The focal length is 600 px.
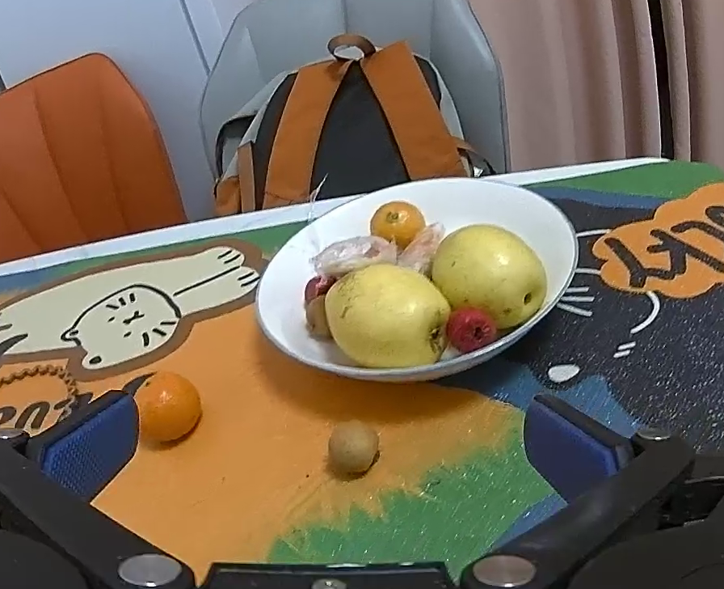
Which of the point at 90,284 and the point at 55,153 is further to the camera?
the point at 55,153

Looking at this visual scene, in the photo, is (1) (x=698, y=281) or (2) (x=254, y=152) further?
(2) (x=254, y=152)

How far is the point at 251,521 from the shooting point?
0.960ft

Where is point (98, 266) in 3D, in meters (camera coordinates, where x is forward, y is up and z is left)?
(0.578, 0.026, 0.270)

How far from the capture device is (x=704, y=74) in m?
1.36

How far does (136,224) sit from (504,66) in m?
0.99

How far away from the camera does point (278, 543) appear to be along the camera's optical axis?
27.8 cm

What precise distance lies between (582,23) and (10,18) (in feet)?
4.50

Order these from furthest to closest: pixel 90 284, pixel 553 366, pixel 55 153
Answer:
1. pixel 55 153
2. pixel 90 284
3. pixel 553 366

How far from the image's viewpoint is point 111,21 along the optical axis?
40.23 inches

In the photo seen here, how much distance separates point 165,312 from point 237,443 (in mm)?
177

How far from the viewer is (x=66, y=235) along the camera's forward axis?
1.11 m

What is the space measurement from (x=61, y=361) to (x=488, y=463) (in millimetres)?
352

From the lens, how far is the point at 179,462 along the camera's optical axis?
0.34 metres

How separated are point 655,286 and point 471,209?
14.6cm

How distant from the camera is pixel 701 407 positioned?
0.900 feet

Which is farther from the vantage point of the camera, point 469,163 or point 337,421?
point 469,163

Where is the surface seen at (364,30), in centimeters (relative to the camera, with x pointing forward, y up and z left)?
(84.8, 39.6, -0.6)

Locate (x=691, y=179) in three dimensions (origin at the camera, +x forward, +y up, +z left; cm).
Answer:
(44.1, 9.0, -27.5)

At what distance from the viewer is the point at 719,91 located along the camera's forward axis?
4.543 feet

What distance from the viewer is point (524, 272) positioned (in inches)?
12.44

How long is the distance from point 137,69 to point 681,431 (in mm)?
1133

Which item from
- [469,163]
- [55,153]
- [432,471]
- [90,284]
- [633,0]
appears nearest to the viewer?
[432,471]
